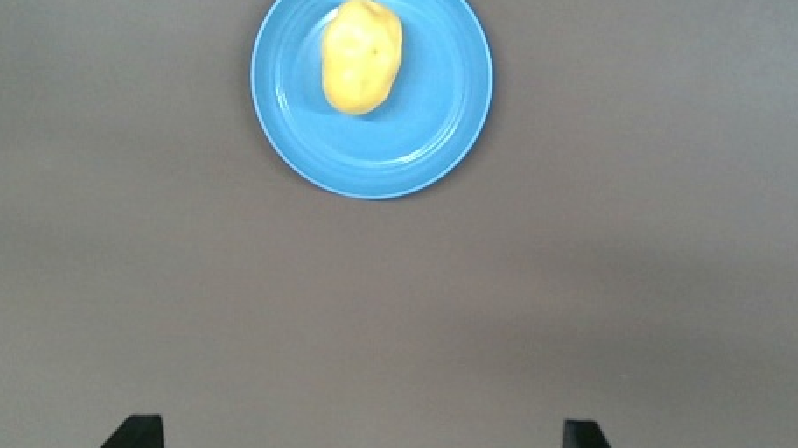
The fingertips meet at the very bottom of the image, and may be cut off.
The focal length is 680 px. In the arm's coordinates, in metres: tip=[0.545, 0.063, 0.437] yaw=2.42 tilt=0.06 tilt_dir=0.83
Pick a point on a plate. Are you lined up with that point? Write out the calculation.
Plate: pixel (384, 154)
Spot straight below the gripper: (397, 170)
Gap right in the image ≈ -0.011 m
Gap up in the image ≈ 0.013 m
Image right, in the arm's axes = (cos(yaw), sin(yaw)) = (cos(2.42), sin(2.42)) = (-0.751, 0.661)
Image up, in the arm's axes = (-sin(yaw), cos(yaw)) = (-0.661, -0.751)
Move = gap right · image right + gap up · image up = -0.011 · (-0.751, 0.661) + 0.013 · (-0.661, -0.751) = (0.000, -0.017) m
New position = tip + move = (0.545, 0.063) + (0.000, -0.017) = (0.545, 0.046) m
Length of the move = √(0.000² + (-0.017)²) = 0.017 m
Lined up (within 0.02 m)? 0.017 < 0.02, so yes
